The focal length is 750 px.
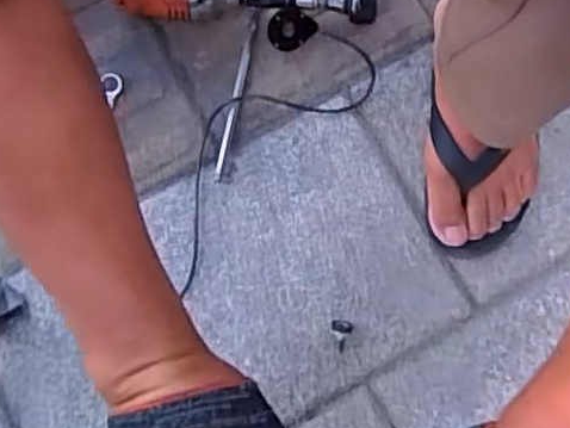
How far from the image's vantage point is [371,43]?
29.06 inches

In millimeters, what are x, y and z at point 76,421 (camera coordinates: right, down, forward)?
(-190, 188, 718)

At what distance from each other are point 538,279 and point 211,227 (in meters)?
0.31

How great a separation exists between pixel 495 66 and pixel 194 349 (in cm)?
34.5

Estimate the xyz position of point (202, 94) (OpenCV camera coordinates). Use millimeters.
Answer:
(-83, -120, 749)

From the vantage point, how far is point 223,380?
0.45m

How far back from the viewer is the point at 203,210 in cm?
72.8

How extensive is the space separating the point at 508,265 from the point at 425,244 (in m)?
0.08

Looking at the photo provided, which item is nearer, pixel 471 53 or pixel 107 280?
pixel 107 280

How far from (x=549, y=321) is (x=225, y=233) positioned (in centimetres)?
31.4

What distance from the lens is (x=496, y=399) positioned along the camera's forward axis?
2.339ft

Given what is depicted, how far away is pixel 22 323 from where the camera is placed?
2.381ft

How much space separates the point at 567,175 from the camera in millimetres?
731

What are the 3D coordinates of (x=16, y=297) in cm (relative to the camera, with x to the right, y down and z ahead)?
(-25.4, 7.7, 72.8)

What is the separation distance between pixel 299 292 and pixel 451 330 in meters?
0.15

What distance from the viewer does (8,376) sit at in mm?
723

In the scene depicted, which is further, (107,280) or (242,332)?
(242,332)

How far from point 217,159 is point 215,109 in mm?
54

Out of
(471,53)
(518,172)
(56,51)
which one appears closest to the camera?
(56,51)

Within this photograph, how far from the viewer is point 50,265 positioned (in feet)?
1.32

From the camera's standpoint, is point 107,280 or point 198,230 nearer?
point 107,280

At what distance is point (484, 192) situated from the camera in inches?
27.34

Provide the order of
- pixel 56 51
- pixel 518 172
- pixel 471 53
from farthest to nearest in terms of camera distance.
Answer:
pixel 518 172 → pixel 471 53 → pixel 56 51
